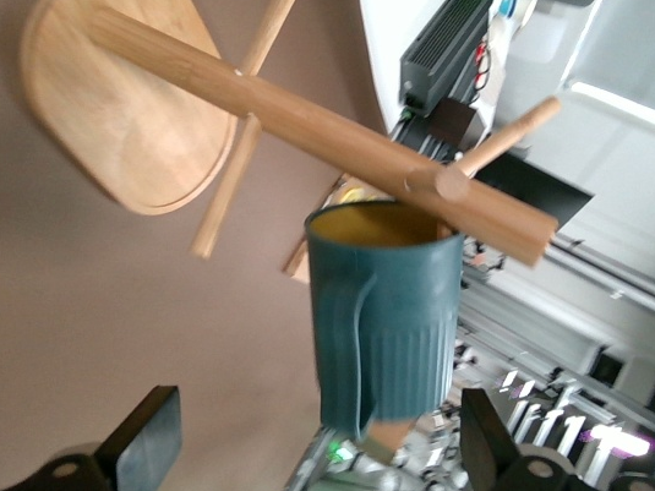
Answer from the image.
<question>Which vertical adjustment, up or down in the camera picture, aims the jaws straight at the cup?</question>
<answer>Head up to aim at the cup.</answer>
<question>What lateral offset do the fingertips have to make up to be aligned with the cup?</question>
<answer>2.4 cm to the right.</answer>
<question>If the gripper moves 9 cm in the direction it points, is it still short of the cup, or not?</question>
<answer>No</answer>
